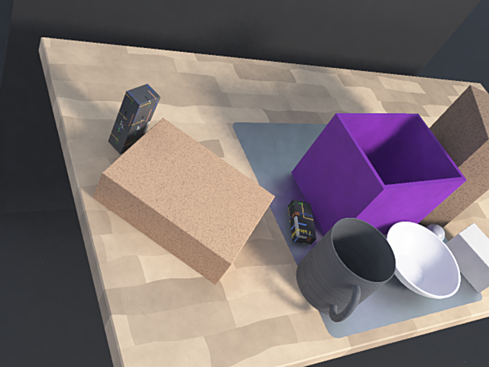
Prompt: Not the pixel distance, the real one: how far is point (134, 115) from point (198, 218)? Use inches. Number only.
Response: 6.2

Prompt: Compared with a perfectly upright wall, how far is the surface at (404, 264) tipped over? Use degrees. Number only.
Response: 90

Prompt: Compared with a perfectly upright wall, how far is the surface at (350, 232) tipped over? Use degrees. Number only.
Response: 0

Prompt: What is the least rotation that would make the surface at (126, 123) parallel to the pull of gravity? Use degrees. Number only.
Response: 0

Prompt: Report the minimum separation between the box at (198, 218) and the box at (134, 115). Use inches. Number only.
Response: 0.3

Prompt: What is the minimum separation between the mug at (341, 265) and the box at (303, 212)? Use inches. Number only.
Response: 0.6

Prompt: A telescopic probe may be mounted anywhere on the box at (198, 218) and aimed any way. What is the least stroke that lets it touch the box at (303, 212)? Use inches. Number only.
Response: 2.0

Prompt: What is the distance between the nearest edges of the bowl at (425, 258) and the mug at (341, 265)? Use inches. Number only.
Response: 1.9

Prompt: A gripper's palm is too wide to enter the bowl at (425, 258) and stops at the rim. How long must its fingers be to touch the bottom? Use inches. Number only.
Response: 1.5

